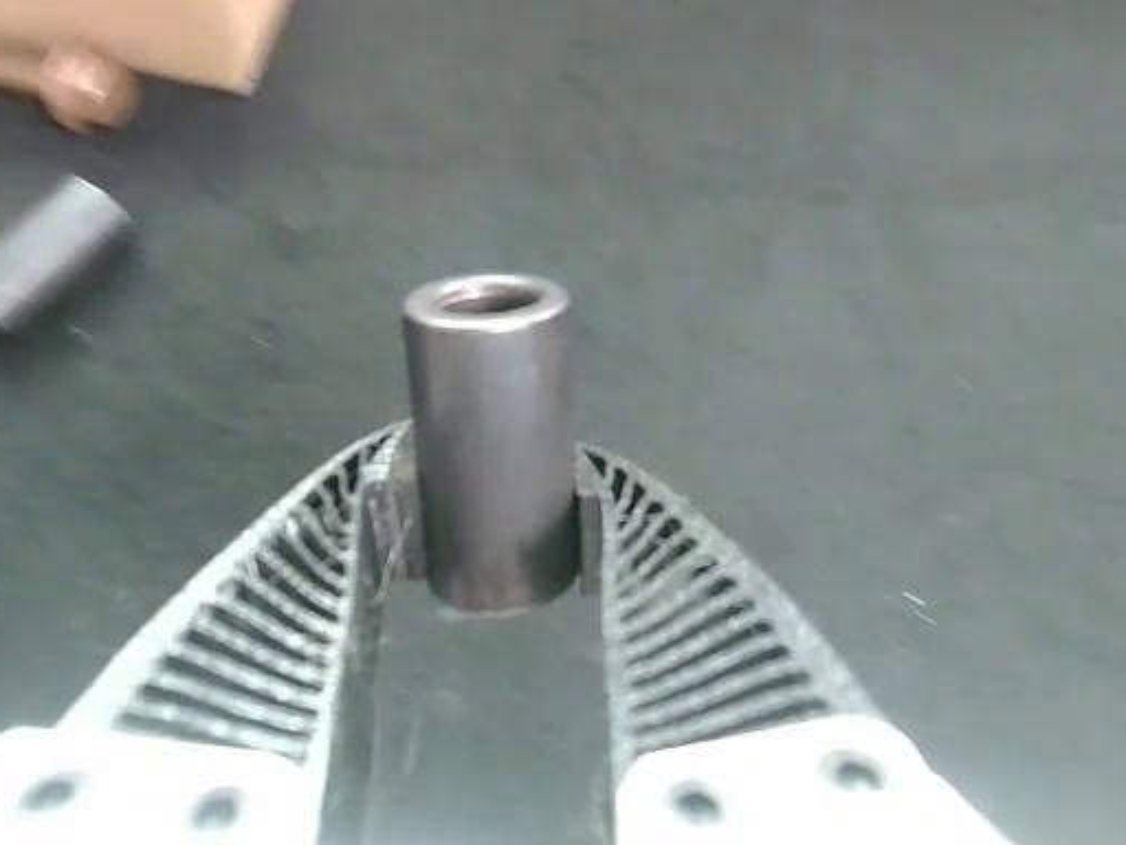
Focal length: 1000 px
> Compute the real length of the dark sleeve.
About 1.5 inches
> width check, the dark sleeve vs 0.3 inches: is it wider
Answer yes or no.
Yes
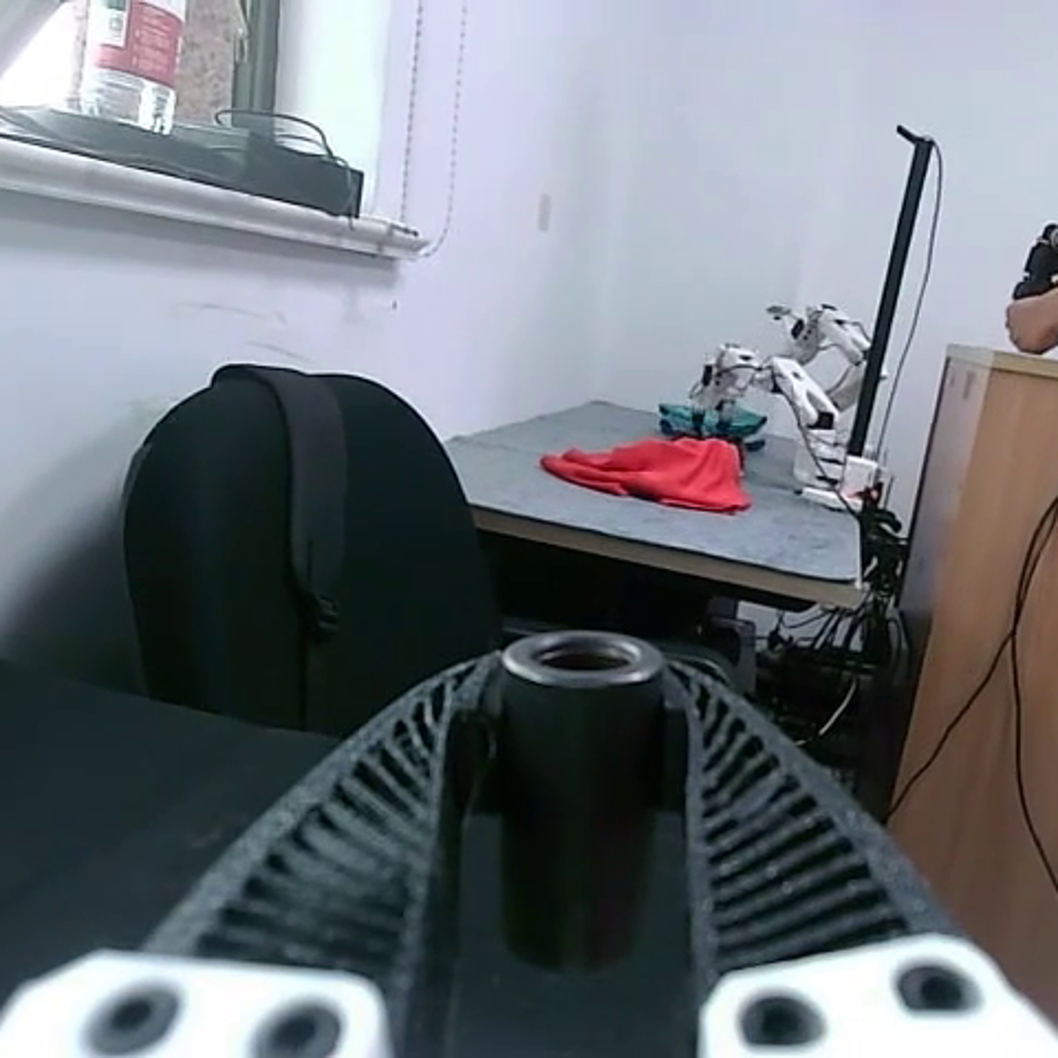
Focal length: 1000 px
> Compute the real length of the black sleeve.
About 1.7 inches
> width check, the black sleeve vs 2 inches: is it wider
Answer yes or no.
No
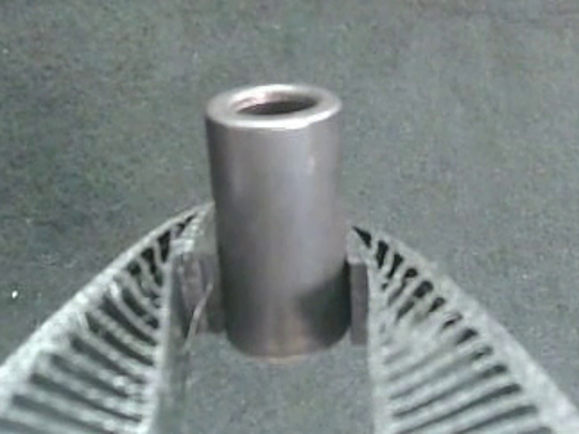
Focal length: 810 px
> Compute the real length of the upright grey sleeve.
About 1.5 inches
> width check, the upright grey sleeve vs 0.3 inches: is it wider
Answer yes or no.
Yes
